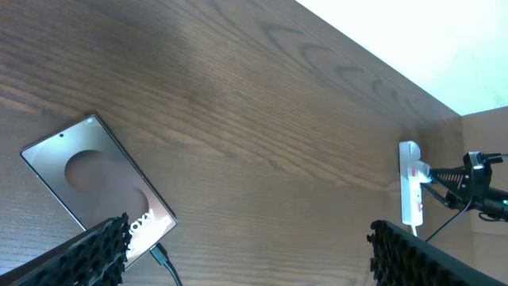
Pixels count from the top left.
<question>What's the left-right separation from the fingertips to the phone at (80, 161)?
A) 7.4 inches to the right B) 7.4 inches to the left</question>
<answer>B</answer>
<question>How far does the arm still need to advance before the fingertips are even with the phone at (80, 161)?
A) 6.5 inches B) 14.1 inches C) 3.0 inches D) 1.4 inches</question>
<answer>A</answer>
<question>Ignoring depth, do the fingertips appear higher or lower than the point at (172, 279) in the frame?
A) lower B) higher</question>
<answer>B</answer>
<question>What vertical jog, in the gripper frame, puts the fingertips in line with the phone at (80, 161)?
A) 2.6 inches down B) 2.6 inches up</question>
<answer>A</answer>
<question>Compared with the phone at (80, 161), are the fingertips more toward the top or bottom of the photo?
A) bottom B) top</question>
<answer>A</answer>
